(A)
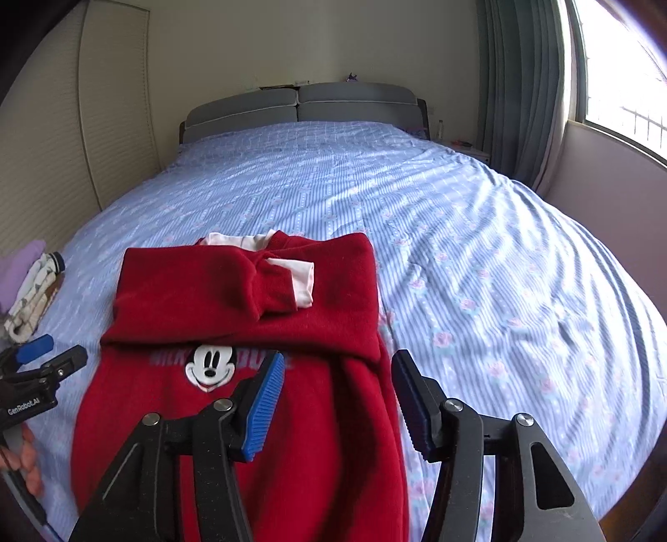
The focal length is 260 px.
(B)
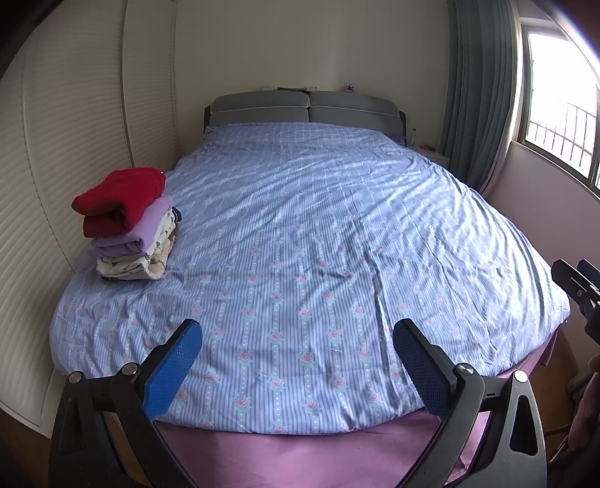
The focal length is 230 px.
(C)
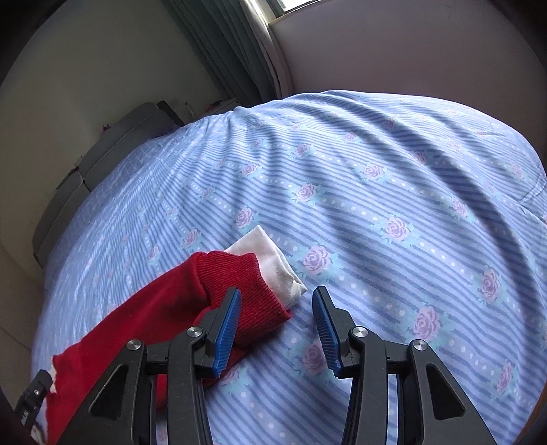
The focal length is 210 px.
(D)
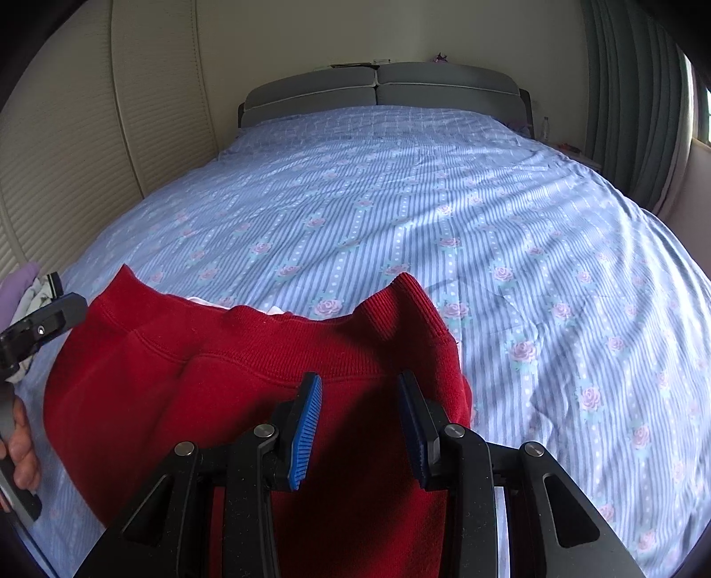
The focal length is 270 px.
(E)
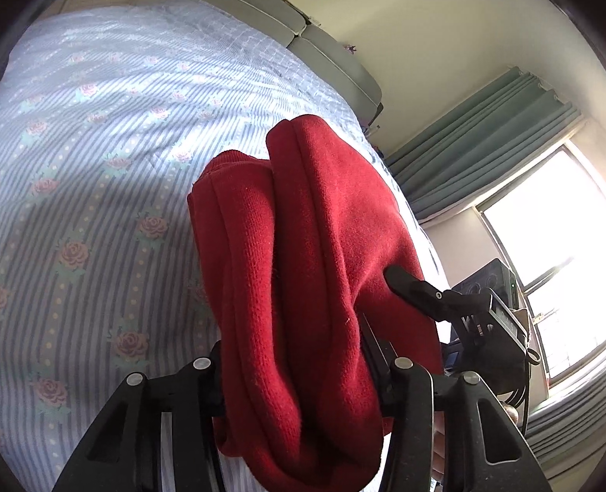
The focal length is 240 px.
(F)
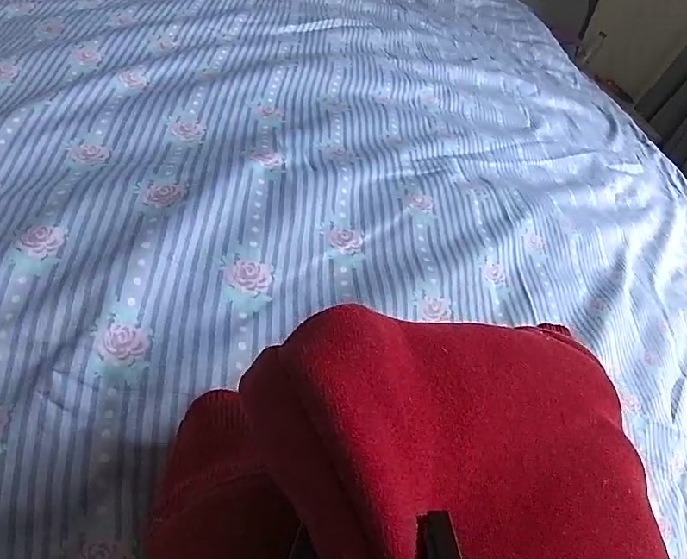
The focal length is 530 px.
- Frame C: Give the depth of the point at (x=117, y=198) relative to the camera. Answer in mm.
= 661
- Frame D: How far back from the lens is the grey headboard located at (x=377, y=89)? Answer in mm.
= 1239
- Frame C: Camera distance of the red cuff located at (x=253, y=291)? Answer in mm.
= 123
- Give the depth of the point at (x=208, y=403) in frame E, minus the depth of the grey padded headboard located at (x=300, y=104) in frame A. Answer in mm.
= -1429
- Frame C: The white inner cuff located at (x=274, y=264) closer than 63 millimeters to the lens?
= No.
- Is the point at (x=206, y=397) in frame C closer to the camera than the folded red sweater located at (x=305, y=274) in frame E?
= No.
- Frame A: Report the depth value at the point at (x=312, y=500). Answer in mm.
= 136
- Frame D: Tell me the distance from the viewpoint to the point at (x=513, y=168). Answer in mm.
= 492
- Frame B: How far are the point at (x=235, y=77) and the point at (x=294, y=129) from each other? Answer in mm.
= 1012
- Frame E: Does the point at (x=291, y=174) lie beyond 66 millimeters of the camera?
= Yes.
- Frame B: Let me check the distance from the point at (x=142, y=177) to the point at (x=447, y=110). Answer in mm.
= 2799
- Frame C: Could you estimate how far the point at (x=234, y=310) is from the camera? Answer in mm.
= 101
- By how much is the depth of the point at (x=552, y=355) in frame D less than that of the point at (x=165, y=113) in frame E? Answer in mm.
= 37
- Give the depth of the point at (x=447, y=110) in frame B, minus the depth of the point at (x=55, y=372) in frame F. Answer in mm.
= 1569
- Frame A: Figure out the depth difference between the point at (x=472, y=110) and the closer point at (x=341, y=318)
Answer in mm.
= 1415
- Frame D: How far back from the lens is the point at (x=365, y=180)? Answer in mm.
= 429
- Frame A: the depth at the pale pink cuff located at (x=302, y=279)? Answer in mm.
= 267
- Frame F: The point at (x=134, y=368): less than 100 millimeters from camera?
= No.
